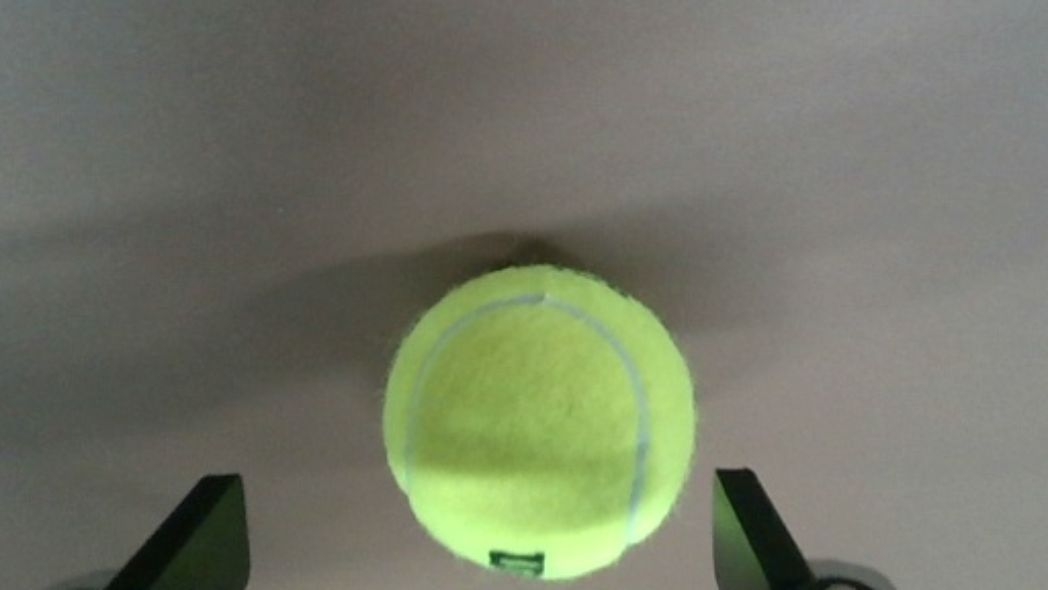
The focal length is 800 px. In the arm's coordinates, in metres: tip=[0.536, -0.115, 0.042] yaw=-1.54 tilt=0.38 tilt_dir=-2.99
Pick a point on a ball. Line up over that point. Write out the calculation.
Ball: at (539, 404)
Going straight down, the gripper lands at: (481, 486)
Gap right in the image ~ 0.012 m
Gap up in the image ~ 0.030 m
Image right, in the arm's axes = (cos(yaw), sin(yaw)) = (cos(-1.54), sin(-1.54)) = (0.031, -1.000)
Image up, in the arm's axes = (-sin(yaw), cos(yaw)) = (1.000, 0.031)
Move = gap right * image right + gap up * image up = 0.012 * (0.031, -1.000) + 0.030 * (1.000, 0.031) = (0.030, -0.011) m
New position = tip + move = (0.536, -0.115) + (0.030, -0.011) = (0.566, -0.126) m
Length of the move = sqrt(0.030**2 + (-0.011)**2) = 0.032 m
Lined up already (within 0.02 m)? 0.032 >= 0.02, so no
